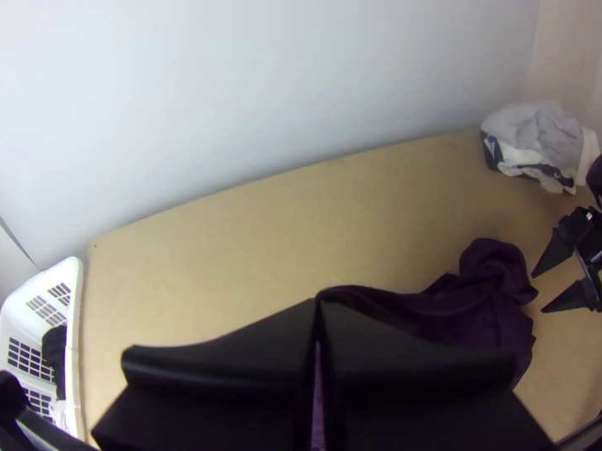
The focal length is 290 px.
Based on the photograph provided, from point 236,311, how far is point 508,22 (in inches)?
43.92

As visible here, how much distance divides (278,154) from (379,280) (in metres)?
0.428

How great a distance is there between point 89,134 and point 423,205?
0.727 meters

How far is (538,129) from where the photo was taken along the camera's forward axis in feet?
1.438

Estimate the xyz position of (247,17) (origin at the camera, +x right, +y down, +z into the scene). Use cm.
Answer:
(-11.0, -40.7, 45.2)

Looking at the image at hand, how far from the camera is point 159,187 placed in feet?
2.136

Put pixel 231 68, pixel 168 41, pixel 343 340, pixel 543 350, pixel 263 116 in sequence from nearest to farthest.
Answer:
1. pixel 343 340
2. pixel 543 350
3. pixel 168 41
4. pixel 231 68
5. pixel 263 116

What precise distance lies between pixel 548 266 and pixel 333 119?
1.898ft

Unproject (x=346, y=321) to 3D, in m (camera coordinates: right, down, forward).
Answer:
(0.012, 0.027, 0.076)

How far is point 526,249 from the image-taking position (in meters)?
0.421

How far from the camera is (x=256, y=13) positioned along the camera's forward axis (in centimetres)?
45.0

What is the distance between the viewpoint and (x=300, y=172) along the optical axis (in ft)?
2.009

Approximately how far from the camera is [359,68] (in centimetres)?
60.5

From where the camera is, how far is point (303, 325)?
0.073 m

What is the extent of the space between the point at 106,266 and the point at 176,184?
270 millimetres

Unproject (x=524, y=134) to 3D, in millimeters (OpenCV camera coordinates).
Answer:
(478, -202, 461)

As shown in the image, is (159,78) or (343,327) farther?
(159,78)

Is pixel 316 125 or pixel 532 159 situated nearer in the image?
pixel 532 159

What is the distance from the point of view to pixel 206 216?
0.547 m

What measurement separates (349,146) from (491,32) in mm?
616

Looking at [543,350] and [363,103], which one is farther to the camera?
[363,103]

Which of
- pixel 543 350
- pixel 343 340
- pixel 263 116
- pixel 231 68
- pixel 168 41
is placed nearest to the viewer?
pixel 343 340

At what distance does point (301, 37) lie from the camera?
513 millimetres
